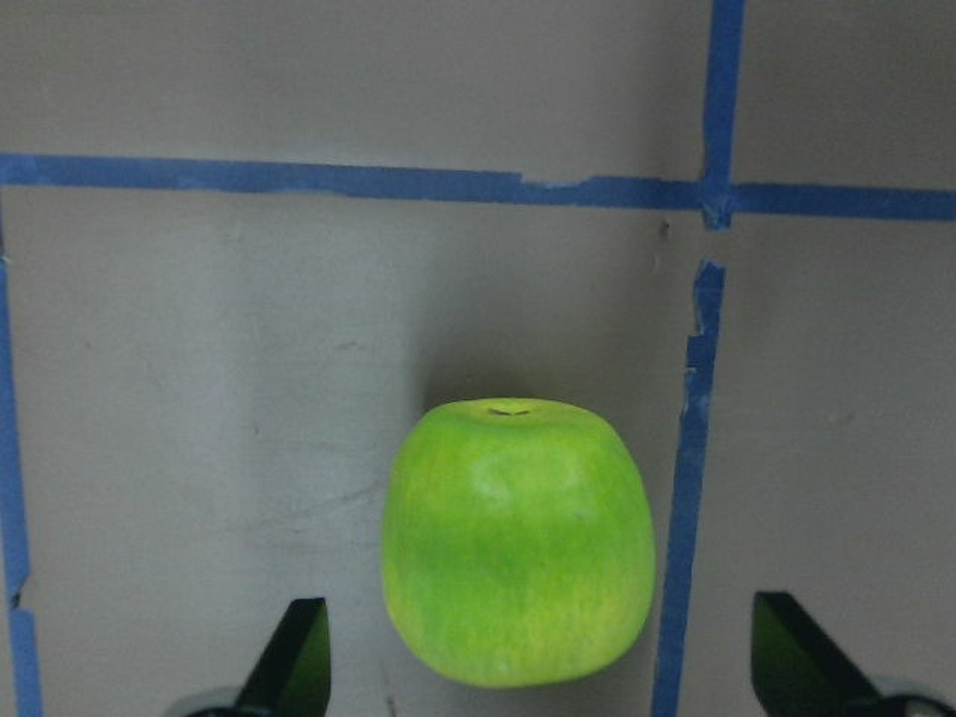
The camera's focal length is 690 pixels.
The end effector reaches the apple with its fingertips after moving 4 mm left, 9 mm up and 17 mm forward.
